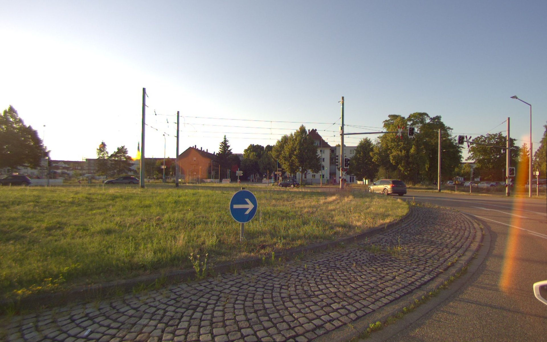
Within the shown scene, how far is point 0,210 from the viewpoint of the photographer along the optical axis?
8012 mm

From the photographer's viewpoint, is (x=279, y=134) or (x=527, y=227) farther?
(x=279, y=134)

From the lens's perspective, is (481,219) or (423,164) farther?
(423,164)

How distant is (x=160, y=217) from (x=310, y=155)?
5050cm

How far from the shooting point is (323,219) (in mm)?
7691

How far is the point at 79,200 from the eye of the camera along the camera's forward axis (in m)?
10.4

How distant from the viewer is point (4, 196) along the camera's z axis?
11.1m

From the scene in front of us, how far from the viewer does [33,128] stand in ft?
188

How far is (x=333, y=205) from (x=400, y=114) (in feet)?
164

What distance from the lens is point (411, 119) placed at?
1939 inches

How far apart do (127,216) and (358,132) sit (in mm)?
23348

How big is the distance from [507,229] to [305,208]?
6.03m

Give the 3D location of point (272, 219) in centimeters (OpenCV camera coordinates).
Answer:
(-7, 116, 738)

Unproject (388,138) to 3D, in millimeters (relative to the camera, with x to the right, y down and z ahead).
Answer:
(18236, -5363, 45184)

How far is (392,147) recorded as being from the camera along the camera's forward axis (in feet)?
152

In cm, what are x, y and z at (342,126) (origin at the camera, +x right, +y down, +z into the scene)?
(621, -420, 2625)

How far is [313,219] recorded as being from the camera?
744cm

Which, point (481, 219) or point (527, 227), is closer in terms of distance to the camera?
point (527, 227)

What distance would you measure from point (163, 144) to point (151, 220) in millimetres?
59035

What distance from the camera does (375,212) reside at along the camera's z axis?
9664 mm

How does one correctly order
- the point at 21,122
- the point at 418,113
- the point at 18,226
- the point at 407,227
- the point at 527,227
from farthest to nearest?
the point at 21,122 > the point at 418,113 > the point at 527,227 > the point at 407,227 > the point at 18,226

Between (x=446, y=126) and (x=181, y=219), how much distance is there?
6586 cm

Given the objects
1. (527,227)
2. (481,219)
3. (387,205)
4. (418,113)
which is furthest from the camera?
(418,113)
